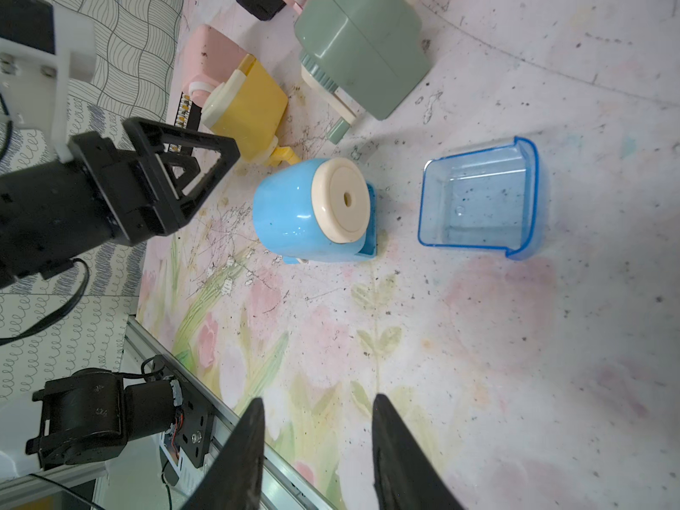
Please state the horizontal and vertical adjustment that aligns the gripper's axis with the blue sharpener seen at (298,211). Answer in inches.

left: 0.4 inches, then up: 1.2 inches

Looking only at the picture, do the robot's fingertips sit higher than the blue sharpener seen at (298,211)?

no

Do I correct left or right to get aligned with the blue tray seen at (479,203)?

right

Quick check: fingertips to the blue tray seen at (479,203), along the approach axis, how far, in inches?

4.3 inches

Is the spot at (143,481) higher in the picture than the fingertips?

no

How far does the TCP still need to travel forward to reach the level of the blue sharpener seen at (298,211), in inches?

3.8 inches

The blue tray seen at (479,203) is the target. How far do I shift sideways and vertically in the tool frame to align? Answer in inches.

right: 4.0 inches, then up: 1.3 inches

